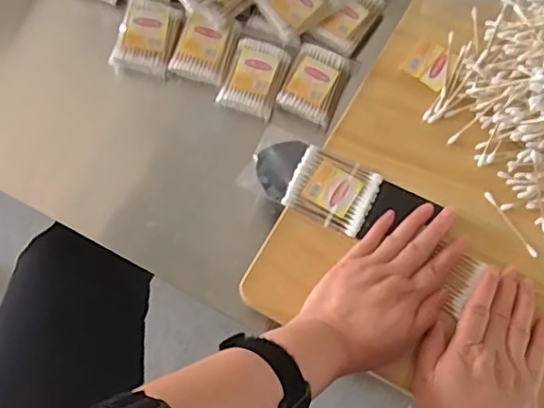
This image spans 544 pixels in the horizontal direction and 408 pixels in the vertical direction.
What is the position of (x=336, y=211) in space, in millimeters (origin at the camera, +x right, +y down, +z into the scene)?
(58, 7, 509)

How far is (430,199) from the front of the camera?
513mm

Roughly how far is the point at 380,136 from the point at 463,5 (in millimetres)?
155

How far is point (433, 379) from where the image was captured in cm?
42.6

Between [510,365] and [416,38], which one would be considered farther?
[416,38]

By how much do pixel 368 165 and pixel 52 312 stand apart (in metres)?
0.354

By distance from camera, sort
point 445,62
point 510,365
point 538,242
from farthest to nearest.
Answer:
point 445,62, point 538,242, point 510,365

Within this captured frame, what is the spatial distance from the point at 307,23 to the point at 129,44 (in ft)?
0.592

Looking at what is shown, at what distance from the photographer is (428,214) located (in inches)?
19.77

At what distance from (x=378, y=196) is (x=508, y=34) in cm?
18.0

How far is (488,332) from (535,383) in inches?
2.14

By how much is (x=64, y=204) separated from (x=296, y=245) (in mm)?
245

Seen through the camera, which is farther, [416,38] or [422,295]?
[416,38]

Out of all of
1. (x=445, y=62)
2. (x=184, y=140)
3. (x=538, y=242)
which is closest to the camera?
(x=538, y=242)

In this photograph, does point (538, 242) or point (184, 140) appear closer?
point (538, 242)

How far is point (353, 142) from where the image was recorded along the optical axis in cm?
54.0

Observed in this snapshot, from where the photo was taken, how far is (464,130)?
531mm

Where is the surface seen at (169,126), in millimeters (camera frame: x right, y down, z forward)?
(-104, -78, 630)

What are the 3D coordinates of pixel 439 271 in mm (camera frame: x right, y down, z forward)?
(142, 57, 475)

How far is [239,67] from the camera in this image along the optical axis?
61.5cm

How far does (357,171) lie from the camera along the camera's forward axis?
0.521m

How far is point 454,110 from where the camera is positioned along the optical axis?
53.7 cm

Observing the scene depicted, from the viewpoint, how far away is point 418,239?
1.600 feet
